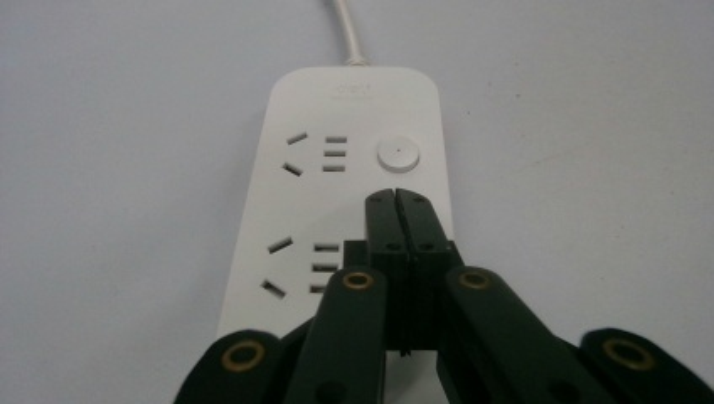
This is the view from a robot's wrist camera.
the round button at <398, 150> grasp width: 1.4 cm
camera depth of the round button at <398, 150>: 12.8 cm
